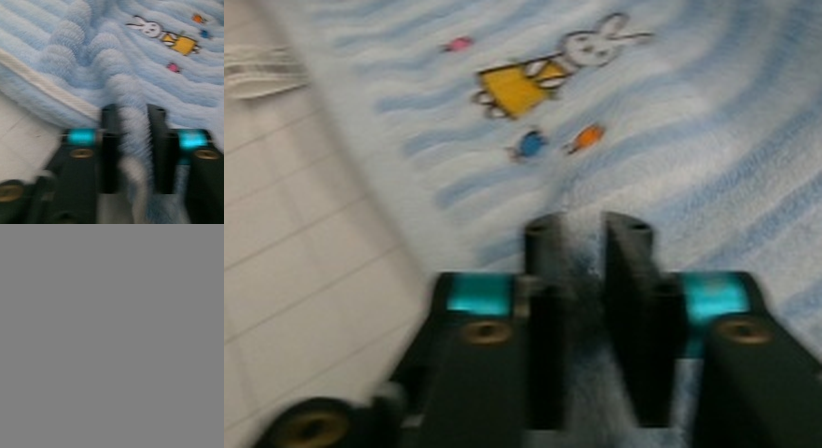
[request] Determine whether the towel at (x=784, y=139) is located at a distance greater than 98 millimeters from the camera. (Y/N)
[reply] Y.
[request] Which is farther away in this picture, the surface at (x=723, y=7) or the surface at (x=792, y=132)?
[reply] The surface at (x=723, y=7).
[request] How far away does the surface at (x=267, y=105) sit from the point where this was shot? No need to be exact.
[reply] 153 millimeters.
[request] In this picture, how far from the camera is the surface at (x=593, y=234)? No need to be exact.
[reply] 102 millimeters.
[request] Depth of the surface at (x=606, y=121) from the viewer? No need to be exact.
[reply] 134 millimeters.
